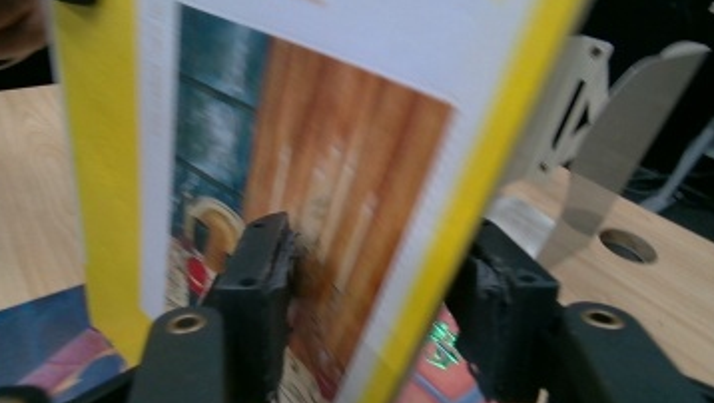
1. Could you estimate how far the surface at column 14, row 178 is from the camera? Use a full sentence.
Looking through the camera, the surface at column 14, row 178 is about 35.1cm away.
2. I'm checking: the cover at pixel column 310, row 156 further than 4cm from the camera? True or false?
True
3. What distance is the surface at column 367, row 334 from the camera at? Use a full sentence.
In this image, the depth of the surface at column 367, row 334 is roughly 10.0cm.
4. Is the separation between the surface at column 429, row 100 and the camera under 5.2cm? True or false?
False
5. Out of the surface at column 256, row 90 and the surface at column 72, row 46, which one is the farther away? Use a full sentence.
Looking at the surface at column 256, row 90 and the surface at column 72, row 46, the one further back is the surface at column 72, row 46.
6. what is the distance from camera to the surface at column 60, row 170 minus the distance to the surface at column 200, row 24
Use a full sentence.
The extra depth of the surface at column 60, row 170 over the surface at column 200, row 24 is 25.8cm.
7. I want to know how far the surface at column 429, row 100 is from the cover at pixel column 310, row 156. Use a full sentence.
A straight line from the surface at column 429, row 100 to the cover at pixel column 310, row 156 would be 3.3cm long.
8. Find the real distance, not the image one, between the surface at column 200, row 24 and the surface at column 72, row 46. Use a full sentence.
In the real scene, the surface at column 200, row 24 and the surface at column 72, row 46 are separated by 6.8cm, point to point.
